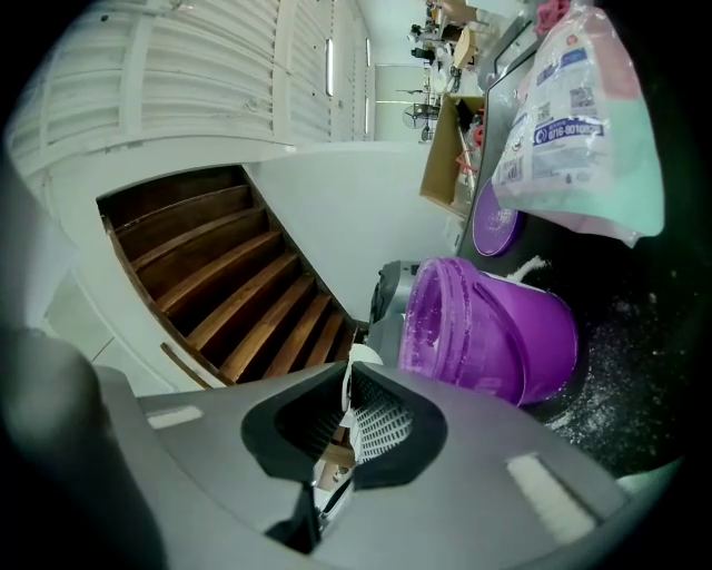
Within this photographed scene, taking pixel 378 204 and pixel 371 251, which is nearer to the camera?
pixel 378 204

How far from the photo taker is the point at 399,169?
43.95 inches

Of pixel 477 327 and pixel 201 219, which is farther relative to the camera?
pixel 201 219

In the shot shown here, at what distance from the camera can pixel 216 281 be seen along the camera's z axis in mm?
900

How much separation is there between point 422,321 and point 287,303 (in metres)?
1.270

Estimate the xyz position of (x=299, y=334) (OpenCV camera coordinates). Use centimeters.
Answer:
(-44.3, 46.5, 132.8)

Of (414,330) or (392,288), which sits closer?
(414,330)

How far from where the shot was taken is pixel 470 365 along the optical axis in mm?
87

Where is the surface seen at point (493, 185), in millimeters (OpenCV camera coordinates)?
(175, -116, 156)

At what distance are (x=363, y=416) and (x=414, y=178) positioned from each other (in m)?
1.409

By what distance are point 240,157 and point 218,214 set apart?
20.88 inches

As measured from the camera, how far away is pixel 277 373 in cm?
103.8

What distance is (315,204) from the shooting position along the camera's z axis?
135.9 cm

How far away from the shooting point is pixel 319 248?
1.546m

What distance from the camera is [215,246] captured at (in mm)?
972

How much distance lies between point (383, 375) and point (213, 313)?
1200 mm

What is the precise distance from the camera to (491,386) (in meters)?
0.087

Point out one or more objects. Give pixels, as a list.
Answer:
- dark tabletop [623,367]
